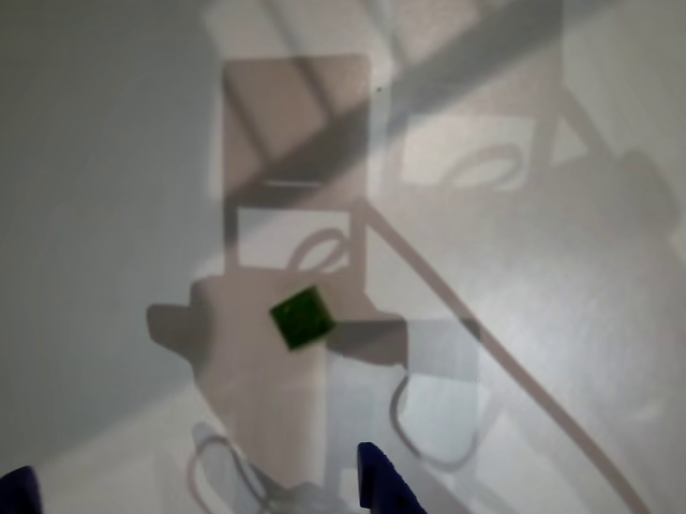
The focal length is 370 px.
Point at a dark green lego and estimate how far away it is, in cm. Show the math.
Location: (301, 317)
Edges: (290, 296), (315, 340)
Size in pixels = √((315 - 290)² + (340 - 296)²) = 51 px
Actual size ≈ 1.8 cm
Distance from the camera = focal length × actual size / size in pixels = 370 × 1.8 / 51 = 13.1 cm
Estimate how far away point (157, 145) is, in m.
0.141
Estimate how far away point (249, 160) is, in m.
0.134
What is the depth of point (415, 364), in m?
0.128
